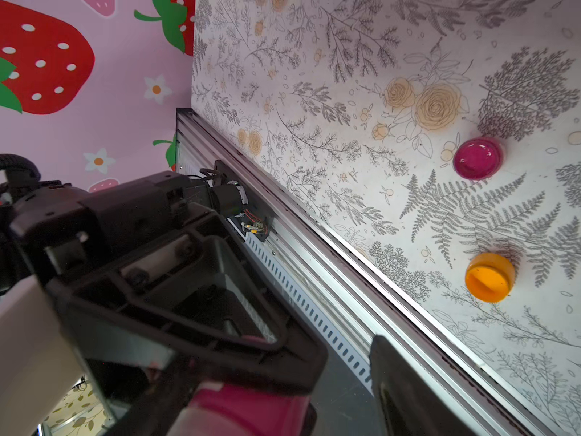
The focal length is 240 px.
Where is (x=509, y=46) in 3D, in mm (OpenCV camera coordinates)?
(173, -126, 194)

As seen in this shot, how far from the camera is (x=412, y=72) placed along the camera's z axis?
0.802 ft

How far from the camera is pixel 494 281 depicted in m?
0.210

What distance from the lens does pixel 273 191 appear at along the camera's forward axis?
1.476 ft

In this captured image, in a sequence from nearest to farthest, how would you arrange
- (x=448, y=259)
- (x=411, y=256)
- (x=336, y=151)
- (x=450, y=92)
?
(x=450, y=92) < (x=448, y=259) < (x=411, y=256) < (x=336, y=151)

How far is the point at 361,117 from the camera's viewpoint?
0.960 feet

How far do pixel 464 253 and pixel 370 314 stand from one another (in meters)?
0.151

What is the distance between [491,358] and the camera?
256 mm

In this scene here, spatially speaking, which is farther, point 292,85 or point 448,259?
point 292,85

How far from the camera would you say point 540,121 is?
0.192 meters

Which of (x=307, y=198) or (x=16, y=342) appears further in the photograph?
(x=307, y=198)

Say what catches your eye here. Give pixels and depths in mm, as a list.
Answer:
- jar [254,410]: 70 mm
- metal rail [338,265]: 376 mm

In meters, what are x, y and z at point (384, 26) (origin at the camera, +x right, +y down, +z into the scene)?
(0.097, -0.185, 0.252)

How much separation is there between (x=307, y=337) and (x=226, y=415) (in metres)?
0.031

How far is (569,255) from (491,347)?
110 mm

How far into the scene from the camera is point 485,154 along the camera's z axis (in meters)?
0.195

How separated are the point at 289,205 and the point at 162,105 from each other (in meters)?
0.439

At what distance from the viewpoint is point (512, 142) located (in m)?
0.206
